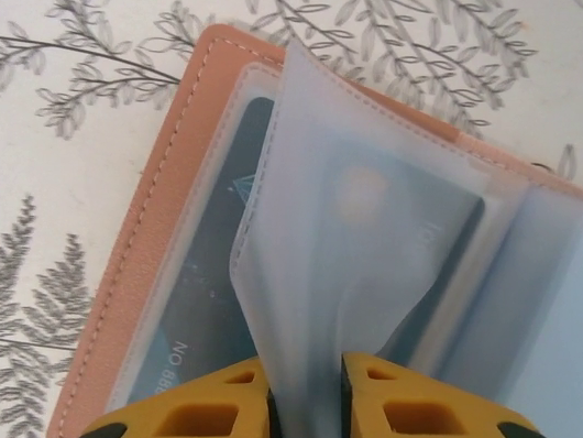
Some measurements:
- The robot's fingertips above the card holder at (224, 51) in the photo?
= Nope.
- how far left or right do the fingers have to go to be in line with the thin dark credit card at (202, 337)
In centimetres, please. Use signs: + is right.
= -2.5
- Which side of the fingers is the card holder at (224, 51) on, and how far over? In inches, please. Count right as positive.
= -0.7
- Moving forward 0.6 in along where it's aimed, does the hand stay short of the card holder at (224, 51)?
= Yep.
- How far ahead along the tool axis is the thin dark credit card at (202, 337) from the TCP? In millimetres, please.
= 9
